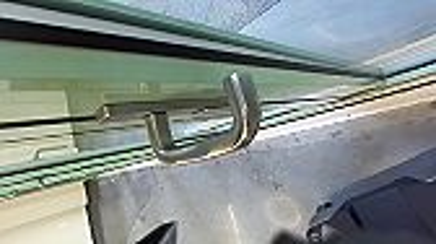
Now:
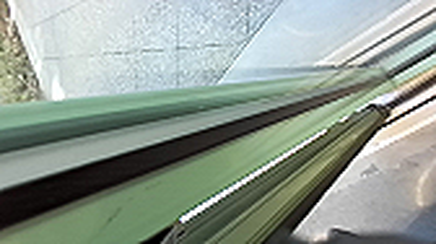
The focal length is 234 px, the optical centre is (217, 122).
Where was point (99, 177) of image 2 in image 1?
moved
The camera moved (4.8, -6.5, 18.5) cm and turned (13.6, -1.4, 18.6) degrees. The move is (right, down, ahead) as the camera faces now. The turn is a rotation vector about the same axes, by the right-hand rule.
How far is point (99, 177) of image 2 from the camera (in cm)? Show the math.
Same point in image 1: it moved, so can't triangulate
Estimated depth ~ 14.3 cm
